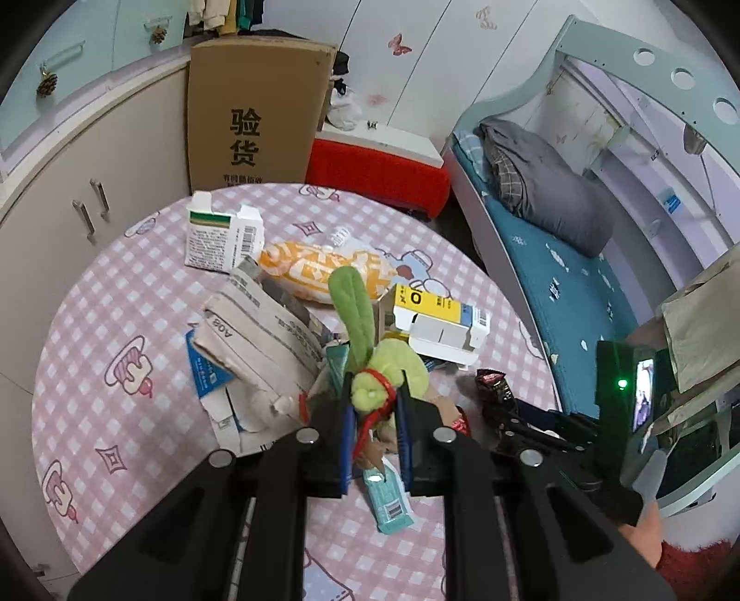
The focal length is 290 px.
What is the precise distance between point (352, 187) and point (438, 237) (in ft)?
3.673

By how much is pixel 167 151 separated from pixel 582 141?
234.7 centimetres

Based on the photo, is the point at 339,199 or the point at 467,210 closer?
the point at 339,199

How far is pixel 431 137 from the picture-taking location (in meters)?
1.456

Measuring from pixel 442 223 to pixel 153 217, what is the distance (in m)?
1.606

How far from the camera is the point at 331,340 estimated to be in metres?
0.221

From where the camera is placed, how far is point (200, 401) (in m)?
0.167

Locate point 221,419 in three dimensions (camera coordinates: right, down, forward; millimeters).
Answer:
(-102, 75, 164)

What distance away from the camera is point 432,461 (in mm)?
71

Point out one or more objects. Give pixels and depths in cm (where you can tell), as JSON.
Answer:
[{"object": "paper bag", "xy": [703, 319]}, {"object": "teal wrapper", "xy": [386, 499], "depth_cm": 17.3}, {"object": "green plush toy", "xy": [377, 365], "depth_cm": 11.4}]

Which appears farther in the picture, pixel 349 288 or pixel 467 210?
pixel 467 210

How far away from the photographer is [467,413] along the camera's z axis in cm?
24.3

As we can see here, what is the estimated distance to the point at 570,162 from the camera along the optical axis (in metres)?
1.496

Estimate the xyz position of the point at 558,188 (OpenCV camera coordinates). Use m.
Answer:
(0.885, -0.574, 1.056)

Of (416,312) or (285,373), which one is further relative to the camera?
(416,312)

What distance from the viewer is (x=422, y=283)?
0.312m

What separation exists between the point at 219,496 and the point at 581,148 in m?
2.358

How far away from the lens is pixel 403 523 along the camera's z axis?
0.172 meters
